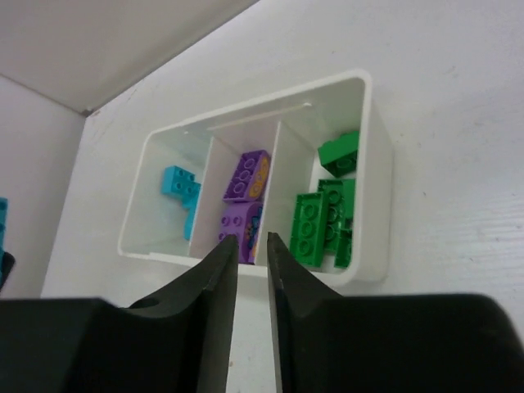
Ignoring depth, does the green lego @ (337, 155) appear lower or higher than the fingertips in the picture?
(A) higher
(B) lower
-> A
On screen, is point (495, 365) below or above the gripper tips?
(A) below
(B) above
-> A
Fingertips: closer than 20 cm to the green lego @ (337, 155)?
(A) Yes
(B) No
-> A
